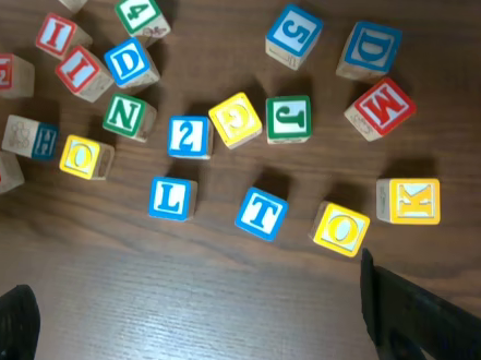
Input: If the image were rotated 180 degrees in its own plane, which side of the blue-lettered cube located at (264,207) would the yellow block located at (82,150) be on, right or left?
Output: right
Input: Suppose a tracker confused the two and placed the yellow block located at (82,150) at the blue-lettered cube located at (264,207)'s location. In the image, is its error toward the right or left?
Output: right
